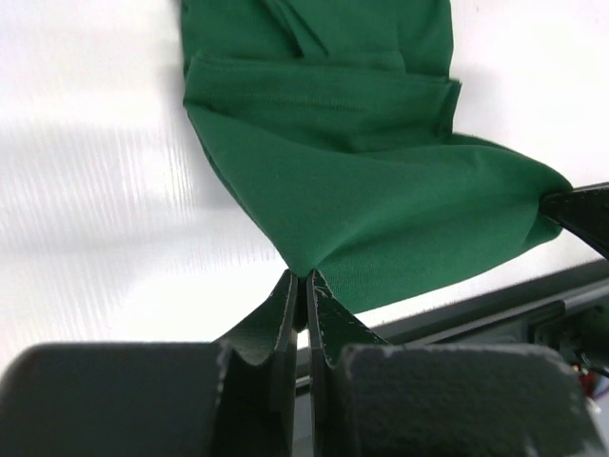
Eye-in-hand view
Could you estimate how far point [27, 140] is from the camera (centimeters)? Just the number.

20.8

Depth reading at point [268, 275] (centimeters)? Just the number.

27.7

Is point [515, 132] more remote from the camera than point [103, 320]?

Yep.

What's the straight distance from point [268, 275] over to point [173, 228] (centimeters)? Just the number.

7.6

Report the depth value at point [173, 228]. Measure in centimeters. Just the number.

24.6

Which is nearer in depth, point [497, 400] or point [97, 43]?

point [497, 400]

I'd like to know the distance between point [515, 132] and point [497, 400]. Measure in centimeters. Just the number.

38.0

